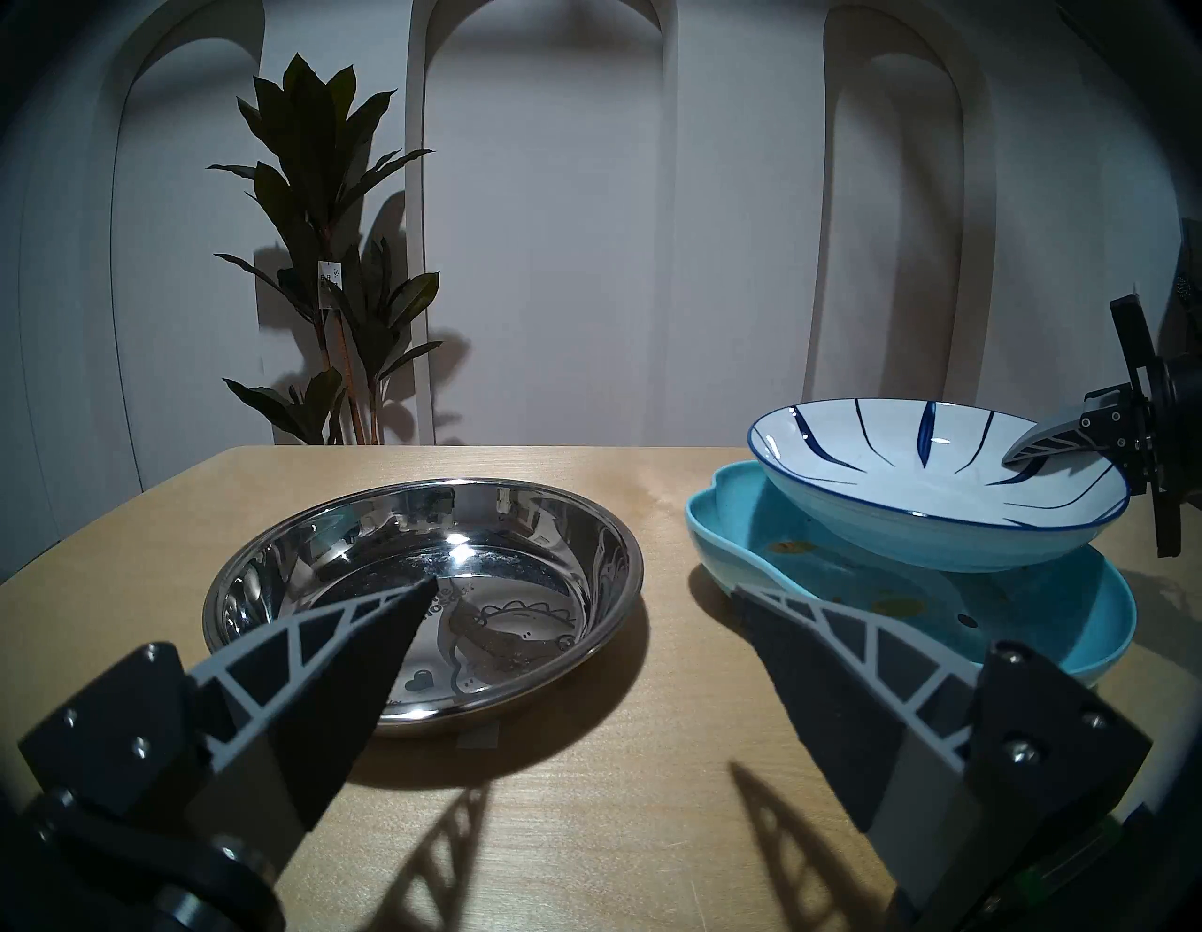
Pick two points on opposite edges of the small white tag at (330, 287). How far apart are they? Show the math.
Physical size ≈ 12.9 cm
Endpoints: (330, 262), (330, 310)
Apparent size = 310 - 262 = 48 px
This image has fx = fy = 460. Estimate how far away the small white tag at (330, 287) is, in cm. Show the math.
Depth = focal length · physical size / apparent size = 460 · 12.9 / 48 = 123.6 cm
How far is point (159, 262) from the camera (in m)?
1.353
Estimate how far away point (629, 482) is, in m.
0.420
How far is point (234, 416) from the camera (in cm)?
155.6
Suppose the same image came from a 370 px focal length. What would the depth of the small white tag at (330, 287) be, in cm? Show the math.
Depth = focal length · physical size / apparent size = 370 · 12.9 / 48 = 99.4 cm
